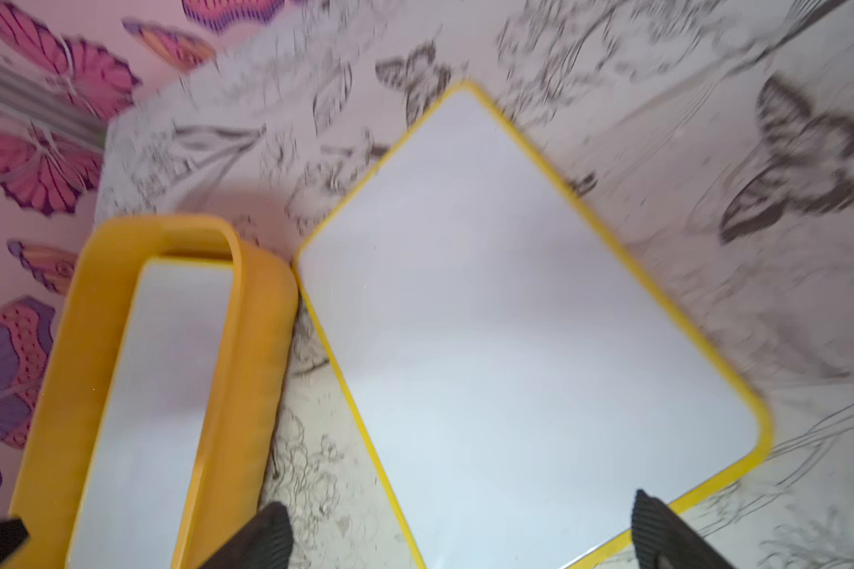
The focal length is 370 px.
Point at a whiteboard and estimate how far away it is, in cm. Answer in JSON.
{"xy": [539, 396], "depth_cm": 23.1}
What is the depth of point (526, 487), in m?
0.225
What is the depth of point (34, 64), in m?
0.487
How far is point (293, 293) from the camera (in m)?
0.316
